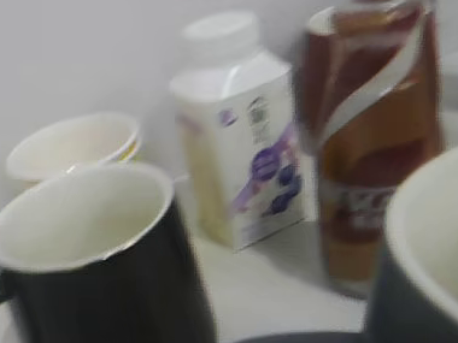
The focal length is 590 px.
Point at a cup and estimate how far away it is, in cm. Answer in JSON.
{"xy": [69, 146], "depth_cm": 33.7}
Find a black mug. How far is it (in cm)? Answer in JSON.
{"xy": [93, 218], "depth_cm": 28.4}
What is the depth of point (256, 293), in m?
0.315
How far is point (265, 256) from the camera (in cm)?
34.0
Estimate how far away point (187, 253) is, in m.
0.251
